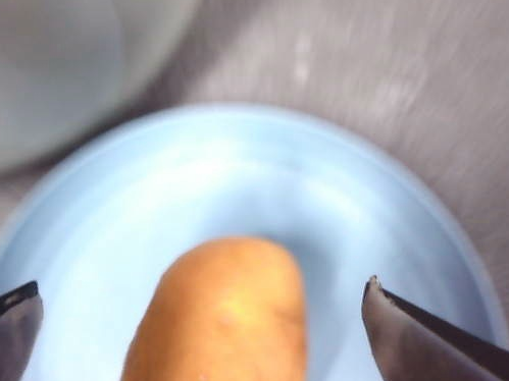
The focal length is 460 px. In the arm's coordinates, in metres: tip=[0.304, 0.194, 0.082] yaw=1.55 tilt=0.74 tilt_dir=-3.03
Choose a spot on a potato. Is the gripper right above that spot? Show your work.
Potato: pixel (221, 344)
Going straight down, the gripper lands at: (207, 300)
Gap right in the picture ≈ 0.004 m
Gap up in the picture ≈ -0.013 m
Picture right, in the arm's axes = (cos(yaw), sin(yaw)) = (cos(1.55), sin(1.55)) = (0.021, 1.000)
Picture up, in the arm's axes = (-sin(yaw), cos(yaw)) = (-1.000, 0.021)
Move = gap right × picture right + gap up × picture up = 0.004 × (0.021, 1.000) + (-0.013) × (-1.000, 0.021) = (0.013, 0.004) m
Target = tip + move = (0.304, 0.194) + (0.013, 0.004) = (0.317, 0.198) m
Distance to move = √(0.013² + 0.004²) = 0.014 m
Lined up (within 0.02 m)? 0.014 < 0.02, so yes
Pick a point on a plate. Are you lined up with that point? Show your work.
Plate: pixel (74, 258)
Going straight down, the gripper lands at: (207, 300)
Gap right in the picture ≈ -0.066 m
Gap up in the picture ≈ 0.028 m
Picture right, in the arm's axes = (cos(yaw), sin(yaw)) = (cos(1.55), sin(1.55)) = (0.021, 1.000)
Picture up, in the arm's axes = (-sin(yaw), cos(yaw)) = (-1.000, 0.021)
Move = gap right × picture right + gap up × picture up = -0.066 × (0.021, 1.000) + 0.028 × (-1.000, 0.021) = (-0.029, -0.065) m
Target = tip + move = (0.304, 0.194) + (-0.029, -0.065) = (0.275, 0.129) m
Distance to move = √((-0.029)² + (-0.065)²) = 0.071 m
Lined up (within 0.02 m)? 0.071 ≥ 0.02, so no
